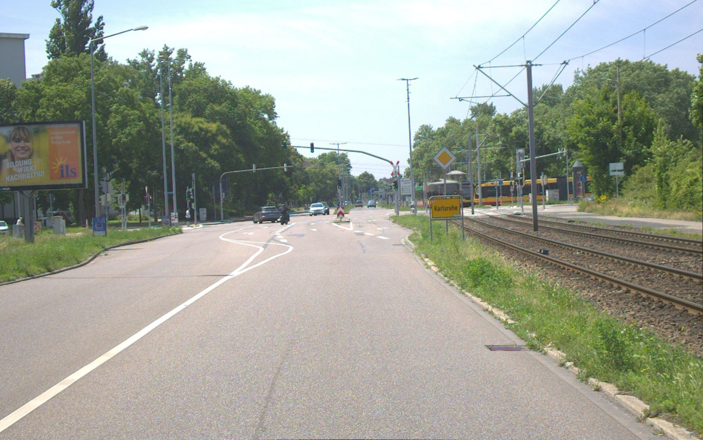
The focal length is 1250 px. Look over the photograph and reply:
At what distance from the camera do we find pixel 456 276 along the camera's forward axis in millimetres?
24883

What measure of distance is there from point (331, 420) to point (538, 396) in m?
2.06

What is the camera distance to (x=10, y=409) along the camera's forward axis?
952 centimetres

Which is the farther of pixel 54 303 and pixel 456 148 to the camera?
pixel 456 148

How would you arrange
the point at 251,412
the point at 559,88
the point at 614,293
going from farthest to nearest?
1. the point at 559,88
2. the point at 614,293
3. the point at 251,412

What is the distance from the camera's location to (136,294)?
69.6 ft

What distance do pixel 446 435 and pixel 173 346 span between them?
579 centimetres

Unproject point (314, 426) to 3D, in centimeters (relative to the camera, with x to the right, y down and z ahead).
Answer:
(-25, 148, 886)

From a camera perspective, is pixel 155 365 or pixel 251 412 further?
pixel 155 365

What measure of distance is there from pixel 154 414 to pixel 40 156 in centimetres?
4477

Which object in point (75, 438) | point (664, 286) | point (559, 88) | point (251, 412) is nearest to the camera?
point (75, 438)

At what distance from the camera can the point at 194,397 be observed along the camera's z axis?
10.2m

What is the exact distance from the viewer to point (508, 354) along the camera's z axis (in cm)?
1328

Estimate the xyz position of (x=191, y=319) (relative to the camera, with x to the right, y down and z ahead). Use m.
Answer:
(-2.09, 1.37, 16.65)

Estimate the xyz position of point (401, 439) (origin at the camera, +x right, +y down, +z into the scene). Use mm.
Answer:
(346, 1470, 8288)

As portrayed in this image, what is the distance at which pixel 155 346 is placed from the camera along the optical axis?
44.7ft

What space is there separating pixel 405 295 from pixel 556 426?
12273 millimetres

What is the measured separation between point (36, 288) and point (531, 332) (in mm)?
12137

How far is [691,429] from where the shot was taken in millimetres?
8380

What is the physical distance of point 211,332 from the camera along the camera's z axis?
15.1 metres

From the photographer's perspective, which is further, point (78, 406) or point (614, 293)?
point (614, 293)

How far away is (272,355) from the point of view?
12.9 m

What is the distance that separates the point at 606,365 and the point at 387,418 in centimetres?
272
